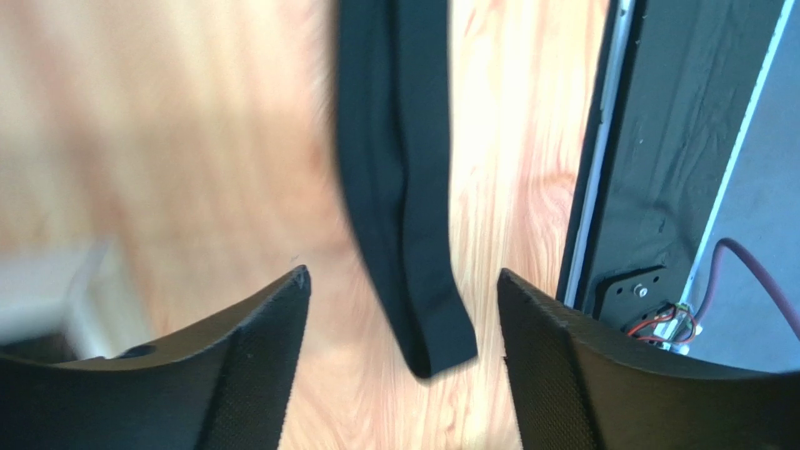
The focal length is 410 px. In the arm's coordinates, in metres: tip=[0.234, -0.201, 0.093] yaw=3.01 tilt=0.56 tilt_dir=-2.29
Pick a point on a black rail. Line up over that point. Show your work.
Black rail: at (657, 140)
Spot straight below the gripper: (354, 203)
Gap right in the image ~ 0.221 m
Gap up in the image ~ 0.021 m
Image right, in the arm's axes = (cos(yaw), sin(yaw)) = (cos(3.01), sin(3.01)) = (-0.991, 0.131)
Image up, in the arm's axes = (-sin(yaw), cos(yaw)) = (-0.131, -0.991)
Move = gap right * image right + gap up * image up = 0.221 * (-0.991, 0.131) + 0.021 * (-0.131, -0.991) = (-0.222, 0.008) m
New position = tip + move = (0.234, -0.201) + (-0.222, 0.008) = (0.012, -0.193) m
Distance to move = sqrt((-0.222)**2 + 0.008**2) = 0.222 m
Lined up already (within 0.02 m)? 0.222 >= 0.02, so no
